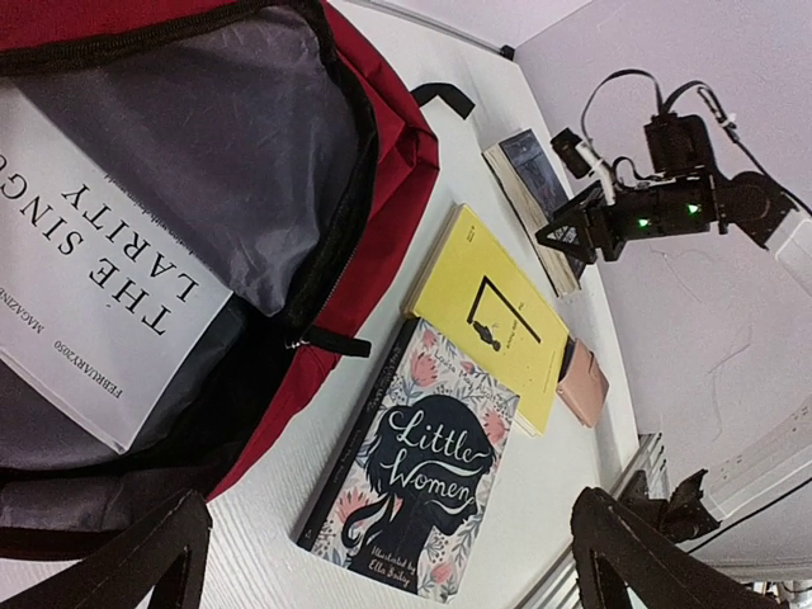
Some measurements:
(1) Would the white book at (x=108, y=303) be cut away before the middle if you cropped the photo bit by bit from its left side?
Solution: Yes
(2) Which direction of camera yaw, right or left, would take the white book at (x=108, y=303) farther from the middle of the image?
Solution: Right
